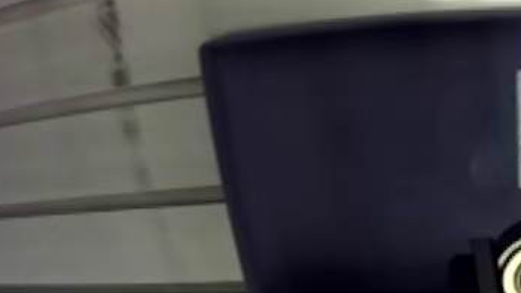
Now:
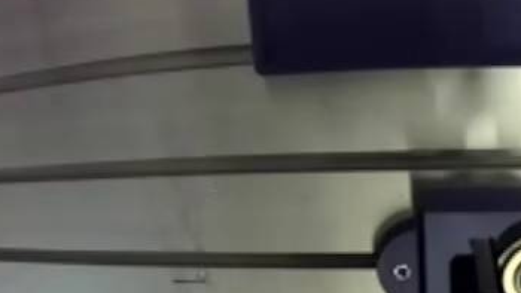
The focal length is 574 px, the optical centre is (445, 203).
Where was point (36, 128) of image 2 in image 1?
out of view
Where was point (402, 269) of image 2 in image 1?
out of view
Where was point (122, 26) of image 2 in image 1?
[132, 260]
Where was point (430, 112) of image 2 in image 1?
out of view
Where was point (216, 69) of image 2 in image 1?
out of view
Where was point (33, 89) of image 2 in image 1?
out of view
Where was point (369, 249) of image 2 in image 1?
out of view
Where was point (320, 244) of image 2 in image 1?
out of view
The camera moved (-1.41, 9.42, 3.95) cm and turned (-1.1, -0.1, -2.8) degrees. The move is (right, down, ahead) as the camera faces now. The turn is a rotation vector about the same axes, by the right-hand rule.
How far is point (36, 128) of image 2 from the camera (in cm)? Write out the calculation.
Match in image 1: out of view, so can't triangulate
Estimated depth ≈ 23.2 cm
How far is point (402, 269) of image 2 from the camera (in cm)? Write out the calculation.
Match in image 1: out of view, so can't triangulate
Estimated depth ≈ 25.9 cm
